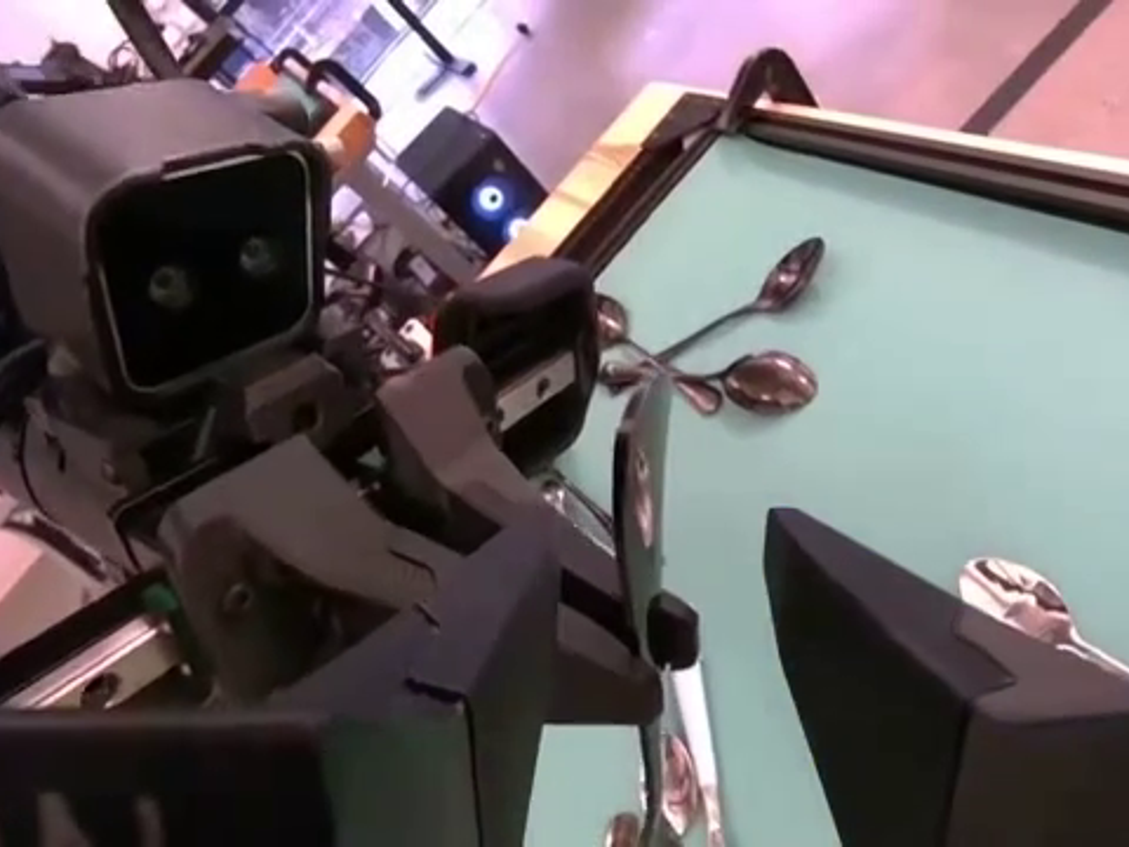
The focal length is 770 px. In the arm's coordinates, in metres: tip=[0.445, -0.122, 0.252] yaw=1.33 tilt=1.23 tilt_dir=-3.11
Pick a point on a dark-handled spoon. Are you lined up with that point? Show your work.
Dark-handled spoon: pixel (709, 398)
Where the gripper would land, going straight down: below the image
Gap right in the image ≈ -0.103 m
Gap up in the image ≈ 0.276 m
Image right, in the arm's axes = (cos(yaw), sin(yaw)) = (cos(1.33), sin(1.33)) = (0.238, 0.971)
Image up, in the arm's axes = (-sin(yaw), cos(yaw)) = (-0.971, 0.238)
Move = gap right × image right + gap up × image up = -0.103 × (0.238, 0.971) + 0.276 × (-0.971, 0.238) = (-0.293, -0.034) m
Target = tip + move = (0.445, -0.122) + (-0.293, -0.034) = (0.152, -0.156) m
Length of the move = √((-0.293)² + (-0.034)²) = 0.295 m
Lined up (within 0.02 m)? 0.295 ≥ 0.02, so no
